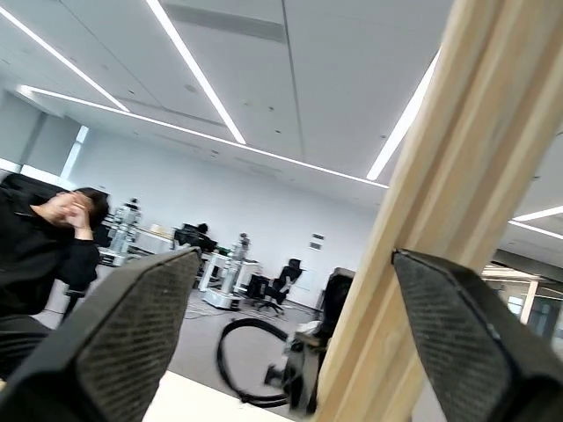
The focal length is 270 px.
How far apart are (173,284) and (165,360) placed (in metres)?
0.020

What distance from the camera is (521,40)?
101 mm

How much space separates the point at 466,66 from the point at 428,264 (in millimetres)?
82

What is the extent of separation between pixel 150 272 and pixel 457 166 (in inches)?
4.27

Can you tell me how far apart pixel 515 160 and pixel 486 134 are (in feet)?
0.051

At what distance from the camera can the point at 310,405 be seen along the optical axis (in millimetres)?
127

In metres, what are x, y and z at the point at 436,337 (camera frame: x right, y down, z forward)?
(0.038, 0.027, 0.069)

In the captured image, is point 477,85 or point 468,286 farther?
point 477,85

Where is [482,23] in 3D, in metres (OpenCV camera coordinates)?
(0.074, -0.081, 0.101)

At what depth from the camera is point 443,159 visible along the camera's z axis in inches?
4.01

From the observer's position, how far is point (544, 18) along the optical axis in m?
0.101

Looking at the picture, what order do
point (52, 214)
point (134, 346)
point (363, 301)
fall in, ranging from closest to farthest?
point (134, 346) < point (363, 301) < point (52, 214)

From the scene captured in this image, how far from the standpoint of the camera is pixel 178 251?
0.281ft

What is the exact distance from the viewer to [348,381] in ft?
0.399

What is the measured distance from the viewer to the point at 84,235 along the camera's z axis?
0.969 m

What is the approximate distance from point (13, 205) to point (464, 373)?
1.327 m

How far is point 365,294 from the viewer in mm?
111

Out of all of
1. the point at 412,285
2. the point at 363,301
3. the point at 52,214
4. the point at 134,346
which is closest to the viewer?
the point at 134,346

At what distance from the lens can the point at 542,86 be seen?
0.103 metres

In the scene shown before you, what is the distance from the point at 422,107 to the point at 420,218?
0.044 m

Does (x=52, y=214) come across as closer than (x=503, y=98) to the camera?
No

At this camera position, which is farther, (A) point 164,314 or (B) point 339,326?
(B) point 339,326

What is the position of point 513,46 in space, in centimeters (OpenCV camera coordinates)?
(8.5, -7.2, 10.1)
